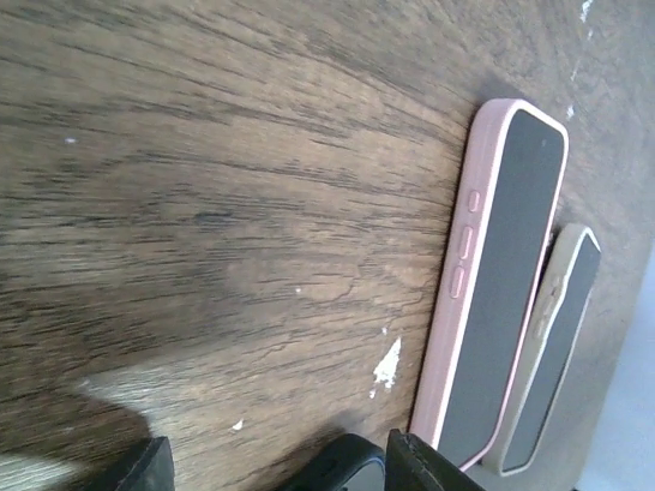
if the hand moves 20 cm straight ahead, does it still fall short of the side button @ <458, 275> Nope.
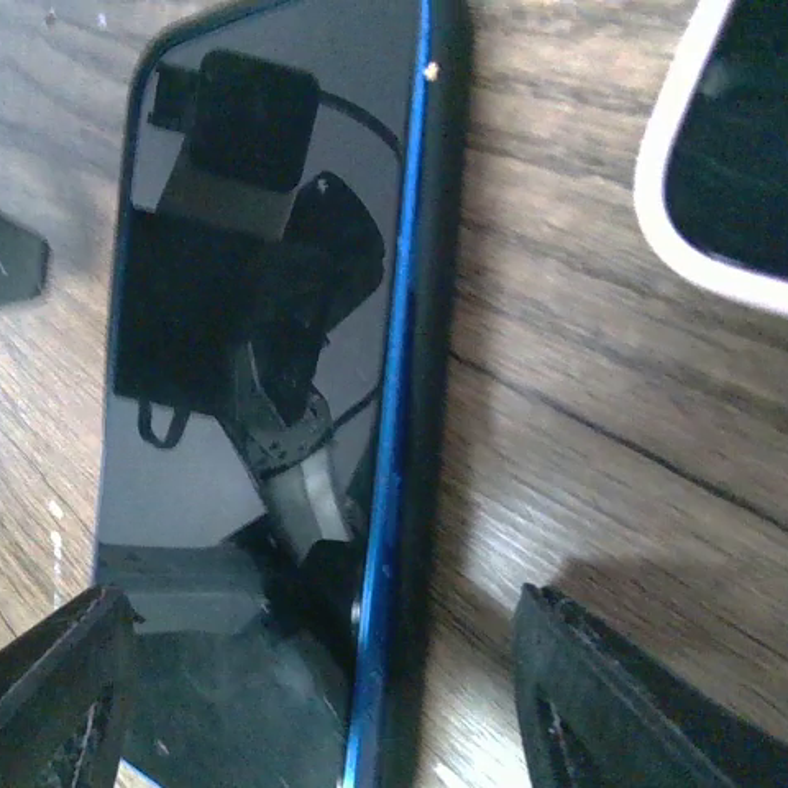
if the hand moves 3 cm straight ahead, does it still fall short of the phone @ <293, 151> Yep.
